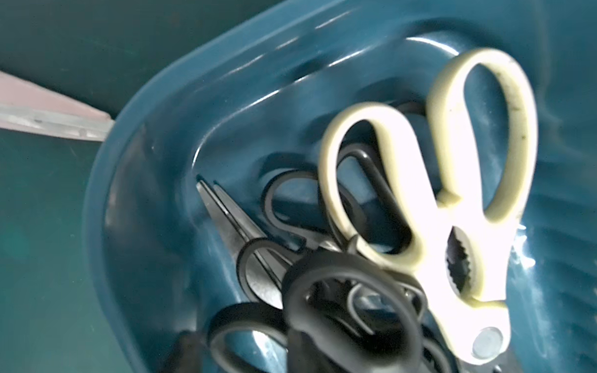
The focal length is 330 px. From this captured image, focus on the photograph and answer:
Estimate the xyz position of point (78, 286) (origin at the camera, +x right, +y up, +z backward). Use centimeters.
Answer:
(-10.5, -4.5, -14.6)

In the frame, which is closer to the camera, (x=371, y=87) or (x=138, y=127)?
(x=138, y=127)

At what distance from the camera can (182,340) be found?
0.086 meters

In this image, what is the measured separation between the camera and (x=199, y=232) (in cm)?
14.4

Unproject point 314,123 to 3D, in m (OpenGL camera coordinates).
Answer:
(0.006, 0.026, -0.145)

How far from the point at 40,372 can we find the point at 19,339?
0.77 inches

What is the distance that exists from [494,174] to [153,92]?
150 millimetres

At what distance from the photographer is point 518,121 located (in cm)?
14.0

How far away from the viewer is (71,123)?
0.127 metres

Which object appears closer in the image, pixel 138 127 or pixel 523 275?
pixel 138 127

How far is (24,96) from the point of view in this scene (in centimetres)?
12.0

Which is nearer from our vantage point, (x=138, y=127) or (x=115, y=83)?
(x=138, y=127)

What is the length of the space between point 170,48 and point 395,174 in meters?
0.102

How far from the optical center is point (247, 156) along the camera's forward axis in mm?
144

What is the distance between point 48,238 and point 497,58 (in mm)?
195

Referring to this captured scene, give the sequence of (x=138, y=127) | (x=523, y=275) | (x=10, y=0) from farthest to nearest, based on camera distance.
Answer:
(x=523, y=275) → (x=10, y=0) → (x=138, y=127)

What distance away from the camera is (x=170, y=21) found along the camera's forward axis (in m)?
0.125

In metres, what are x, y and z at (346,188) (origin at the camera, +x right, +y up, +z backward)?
(0.020, 0.000, -0.152)

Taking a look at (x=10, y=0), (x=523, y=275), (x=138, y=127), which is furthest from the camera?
(x=523, y=275)

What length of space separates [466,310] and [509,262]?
1.74 inches

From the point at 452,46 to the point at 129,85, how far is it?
134 mm

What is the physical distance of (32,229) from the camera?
0.447 ft

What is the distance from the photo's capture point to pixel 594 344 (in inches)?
6.83
